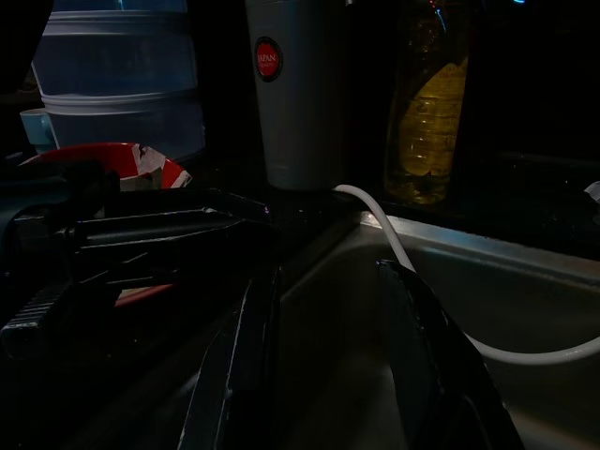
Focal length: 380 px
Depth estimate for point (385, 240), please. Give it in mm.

425

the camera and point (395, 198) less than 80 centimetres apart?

yes

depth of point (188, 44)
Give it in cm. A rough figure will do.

56

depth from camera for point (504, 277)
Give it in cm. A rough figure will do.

38

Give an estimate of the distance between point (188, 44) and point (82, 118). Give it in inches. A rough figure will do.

7

